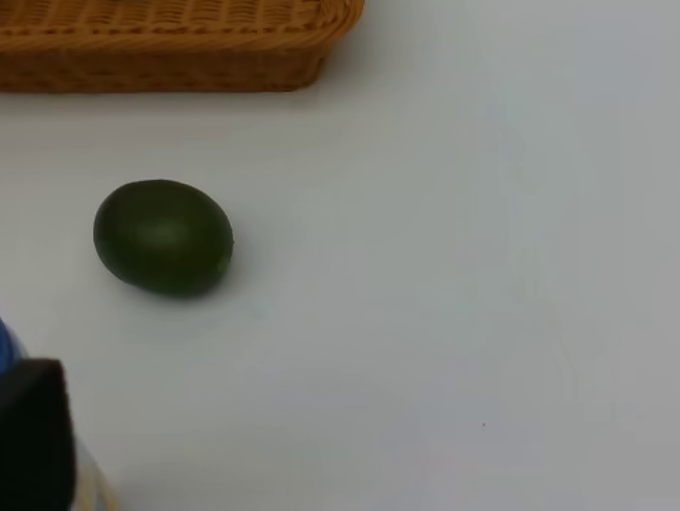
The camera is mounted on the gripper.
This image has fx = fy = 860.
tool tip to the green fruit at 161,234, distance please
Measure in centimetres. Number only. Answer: 32.4
